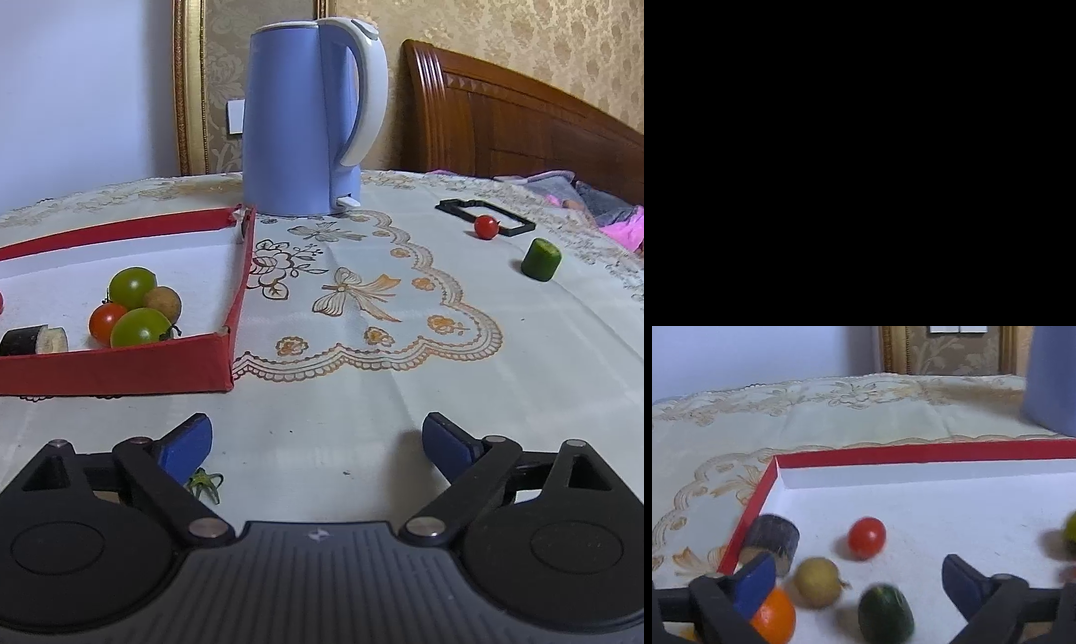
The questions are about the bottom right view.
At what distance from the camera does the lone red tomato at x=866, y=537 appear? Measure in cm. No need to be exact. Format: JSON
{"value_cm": 22}
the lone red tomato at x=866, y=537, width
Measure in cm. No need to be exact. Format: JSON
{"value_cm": 3}
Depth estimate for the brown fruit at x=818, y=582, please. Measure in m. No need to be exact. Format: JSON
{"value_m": 0.18}
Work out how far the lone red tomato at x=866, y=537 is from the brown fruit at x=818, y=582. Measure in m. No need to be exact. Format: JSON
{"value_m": 0.05}
